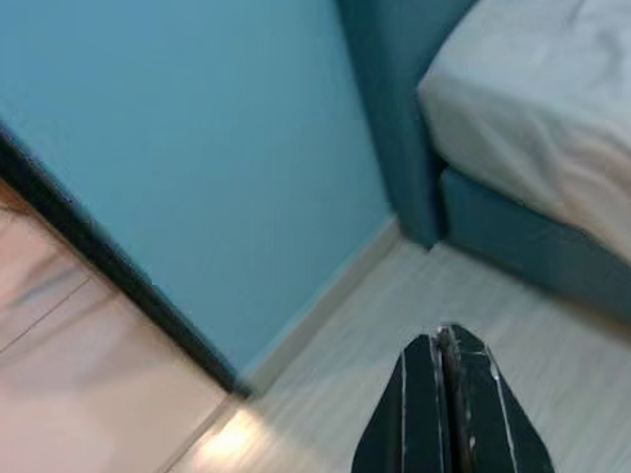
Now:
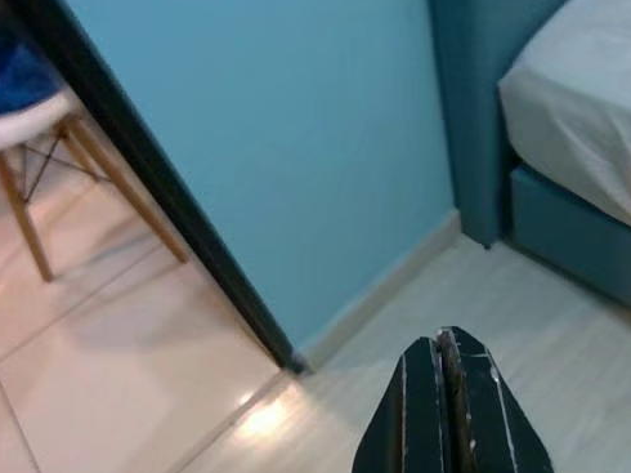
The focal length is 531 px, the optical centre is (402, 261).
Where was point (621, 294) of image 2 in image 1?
[558, 285]
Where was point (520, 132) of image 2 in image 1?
[445, 135]
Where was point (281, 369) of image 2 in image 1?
[227, 395]
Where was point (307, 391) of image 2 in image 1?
[256, 414]
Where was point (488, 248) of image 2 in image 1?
[428, 250]
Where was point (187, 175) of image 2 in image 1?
[97, 209]
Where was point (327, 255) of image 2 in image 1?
[262, 275]
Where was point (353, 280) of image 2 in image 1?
[293, 297]
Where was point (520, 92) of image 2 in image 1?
[440, 95]
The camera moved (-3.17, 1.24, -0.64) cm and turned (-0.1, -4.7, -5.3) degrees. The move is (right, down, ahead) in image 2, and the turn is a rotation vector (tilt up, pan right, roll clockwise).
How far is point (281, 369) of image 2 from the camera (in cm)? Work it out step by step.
In image 1: (227, 395)
Lens distortion: small
With the camera's turn undone = (227, 395) rotated by (0.1, 4.7, 5.3) degrees = (263, 376)
Shift in x = 263 - 281 = -18 px
Pixels from centre = 263 - 402 = -139 px
Depth = (focal length * move right - pixels from centre * move ahead) / shift = (531 * (-3.17) - (-139) * (-0.64)) / (-18) = (-1683.27 - 88.96) / (-18) = -1772.23 / (-18) = 98.5 cm
